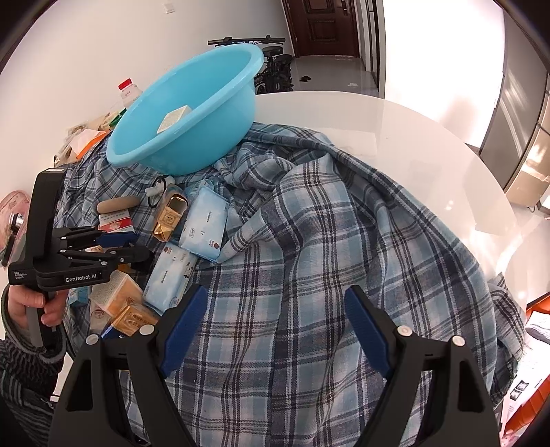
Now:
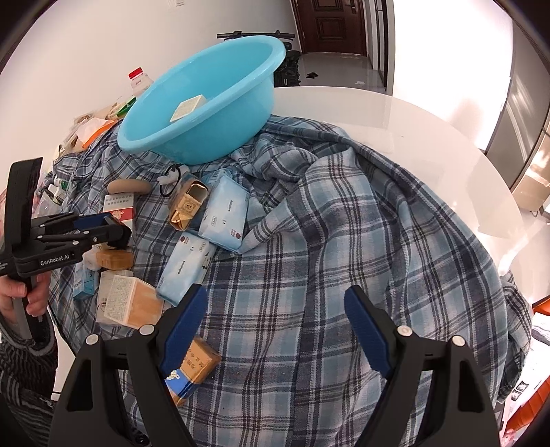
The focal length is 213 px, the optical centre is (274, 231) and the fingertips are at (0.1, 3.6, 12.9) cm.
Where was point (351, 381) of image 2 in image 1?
[324, 389]
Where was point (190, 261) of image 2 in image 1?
[172, 271]
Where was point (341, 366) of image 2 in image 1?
[316, 373]
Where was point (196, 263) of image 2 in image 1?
[177, 273]
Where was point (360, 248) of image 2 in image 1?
[335, 255]
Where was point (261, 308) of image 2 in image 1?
[238, 316]
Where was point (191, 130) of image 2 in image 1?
[175, 142]
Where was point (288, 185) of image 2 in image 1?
[266, 194]
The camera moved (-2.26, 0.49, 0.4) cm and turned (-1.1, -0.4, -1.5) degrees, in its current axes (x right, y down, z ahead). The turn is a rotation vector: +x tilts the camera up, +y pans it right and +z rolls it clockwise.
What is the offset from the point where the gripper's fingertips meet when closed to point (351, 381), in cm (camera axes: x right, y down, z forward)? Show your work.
Match in image 1: (324, 389)
Lens distortion: too large to triangulate
Depth by eye ≈ 12.6 cm
Right of the camera ≈ 5.9 cm
Down from the camera ≈ 11.7 cm
From the fingertips = (right, down, depth) - fingertips = (5.9, 11.7, 12.6) - (0.1, 3.6, 12.9) = (5.8, 8.1, -0.3) cm
Between the fingers? no
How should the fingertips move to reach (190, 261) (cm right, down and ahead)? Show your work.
Match in image 1: (172, 271)
Lens distortion: too large to triangulate
Depth by eye ≈ 20.1 cm
Right of the camera ≈ -8.5 cm
Down from the camera ≈ 3.1 cm
From the fingertips = (right, down, depth) - fingertips = (-8.5, 3.1, 20.1) - (0.1, 3.6, 12.9) = (-8.6, -0.5, 7.2) cm
Between the fingers? no
